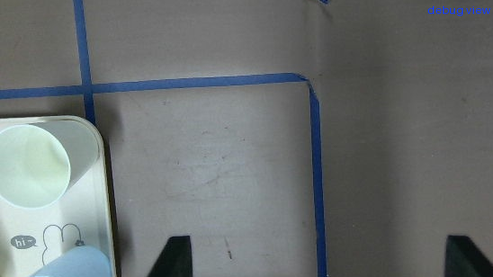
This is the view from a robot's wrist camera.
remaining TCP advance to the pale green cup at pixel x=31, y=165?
About 0.268 m
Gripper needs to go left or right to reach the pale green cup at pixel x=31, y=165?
Left
